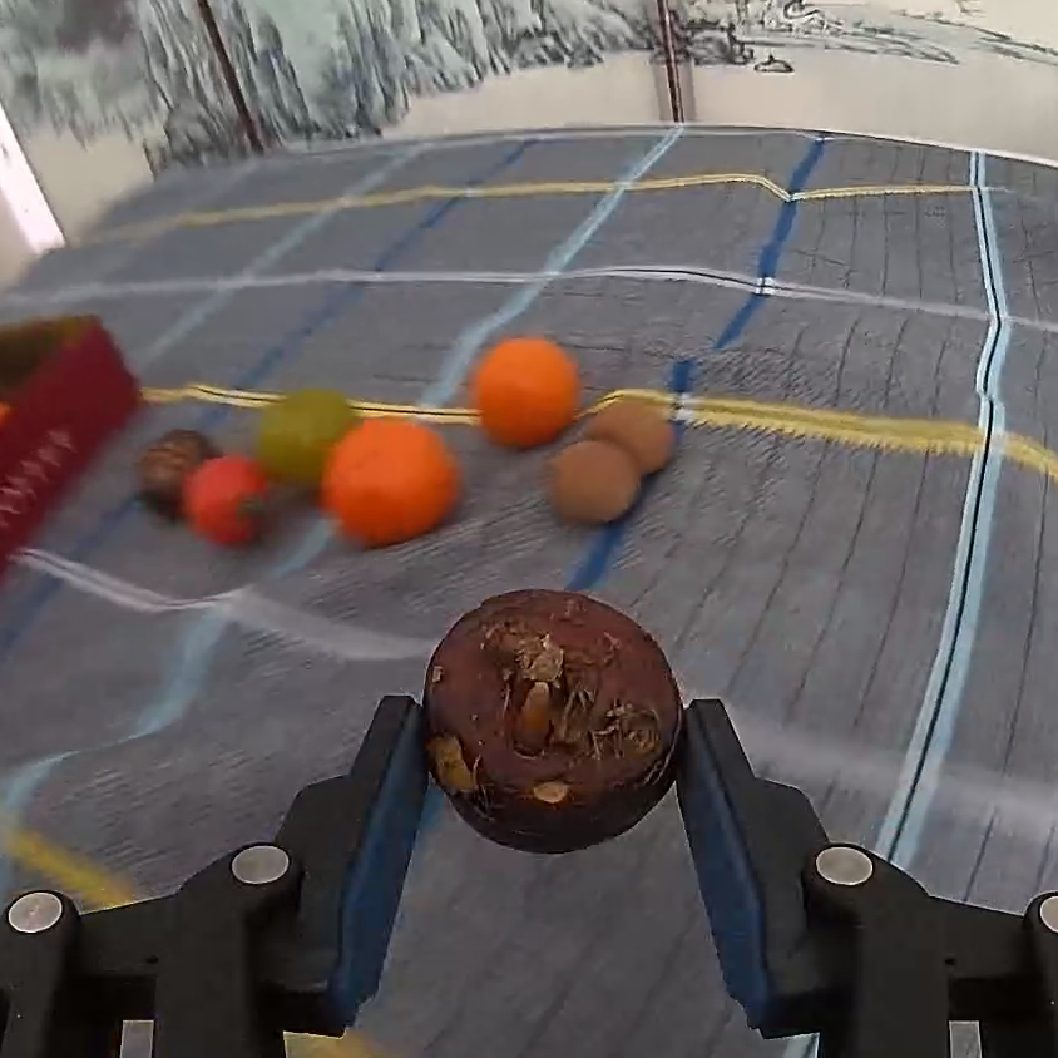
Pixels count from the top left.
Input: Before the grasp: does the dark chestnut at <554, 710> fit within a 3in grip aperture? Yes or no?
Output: yes
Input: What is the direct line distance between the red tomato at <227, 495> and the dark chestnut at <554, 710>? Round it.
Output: 7in
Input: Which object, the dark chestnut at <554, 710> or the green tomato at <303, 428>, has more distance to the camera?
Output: the green tomato
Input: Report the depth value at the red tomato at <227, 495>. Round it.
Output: 10in
